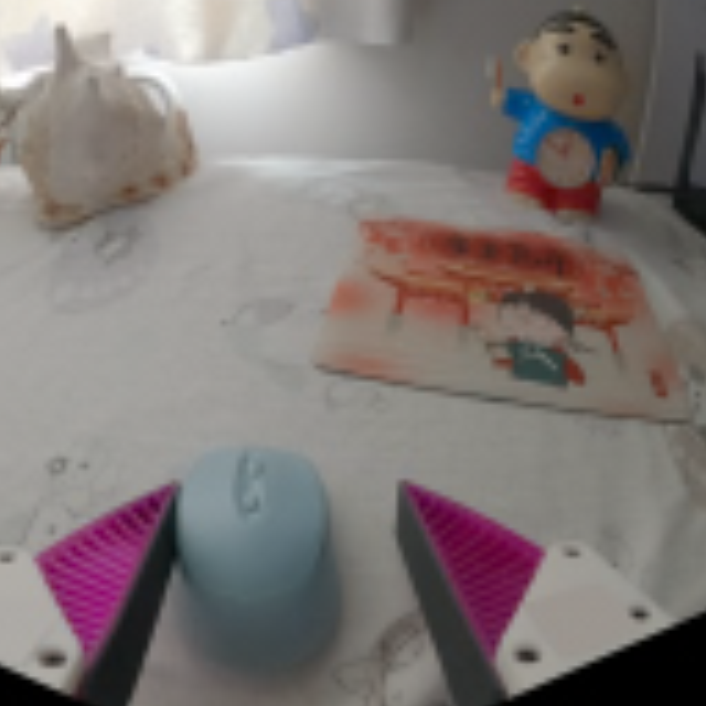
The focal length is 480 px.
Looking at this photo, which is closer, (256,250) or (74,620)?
(74,620)

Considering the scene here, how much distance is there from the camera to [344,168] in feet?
1.684

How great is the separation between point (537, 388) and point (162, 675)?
247 millimetres

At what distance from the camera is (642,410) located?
267mm

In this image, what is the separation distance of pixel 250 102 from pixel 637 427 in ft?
2.337

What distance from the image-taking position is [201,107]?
27.15 inches

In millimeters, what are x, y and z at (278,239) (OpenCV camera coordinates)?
(-60, -92, 383)

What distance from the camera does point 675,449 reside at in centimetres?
24.3

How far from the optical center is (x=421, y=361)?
28.9 centimetres

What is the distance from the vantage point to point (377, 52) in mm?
648

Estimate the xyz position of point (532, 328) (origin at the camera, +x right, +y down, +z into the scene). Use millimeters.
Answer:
(126, -15, 321)

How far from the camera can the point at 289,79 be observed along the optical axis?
673mm

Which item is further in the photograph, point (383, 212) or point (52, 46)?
point (52, 46)

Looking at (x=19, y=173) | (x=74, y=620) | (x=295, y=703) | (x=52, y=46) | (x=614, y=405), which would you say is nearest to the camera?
(x=74, y=620)

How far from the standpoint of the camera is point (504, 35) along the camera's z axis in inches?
24.27

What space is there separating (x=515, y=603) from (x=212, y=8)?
66.9 centimetres

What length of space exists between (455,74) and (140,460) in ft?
2.368

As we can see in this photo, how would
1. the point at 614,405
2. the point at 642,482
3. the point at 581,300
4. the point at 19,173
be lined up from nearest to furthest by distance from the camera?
the point at 642,482
the point at 614,405
the point at 581,300
the point at 19,173

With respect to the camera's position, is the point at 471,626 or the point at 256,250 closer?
the point at 471,626

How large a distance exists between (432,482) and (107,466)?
0.521 ft

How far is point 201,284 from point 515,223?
29.8 centimetres

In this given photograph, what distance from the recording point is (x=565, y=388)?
0.916ft

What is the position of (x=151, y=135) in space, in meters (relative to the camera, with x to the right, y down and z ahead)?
(-0.194, -0.213, 0.409)
